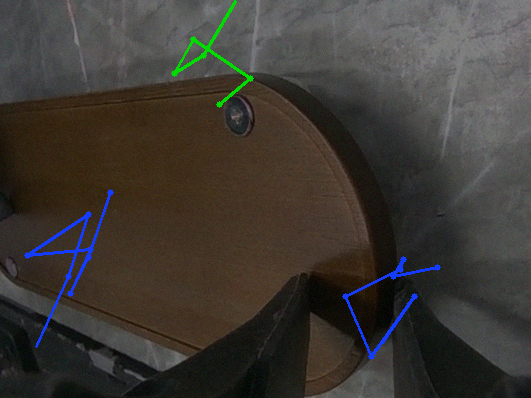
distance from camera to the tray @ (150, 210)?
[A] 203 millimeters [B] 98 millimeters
[A]
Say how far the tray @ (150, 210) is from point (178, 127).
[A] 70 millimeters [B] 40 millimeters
[B]
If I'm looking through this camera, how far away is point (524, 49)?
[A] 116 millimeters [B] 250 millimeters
[A]
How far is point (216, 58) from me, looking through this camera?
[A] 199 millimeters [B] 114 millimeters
[A]
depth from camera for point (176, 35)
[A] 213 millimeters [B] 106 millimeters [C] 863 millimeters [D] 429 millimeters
[A]
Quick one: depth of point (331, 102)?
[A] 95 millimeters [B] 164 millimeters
[B]
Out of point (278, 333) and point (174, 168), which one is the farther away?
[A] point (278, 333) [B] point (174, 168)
[B]
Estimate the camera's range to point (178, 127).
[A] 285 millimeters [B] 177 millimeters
[B]
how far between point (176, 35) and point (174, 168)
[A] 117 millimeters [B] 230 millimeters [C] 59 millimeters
[C]
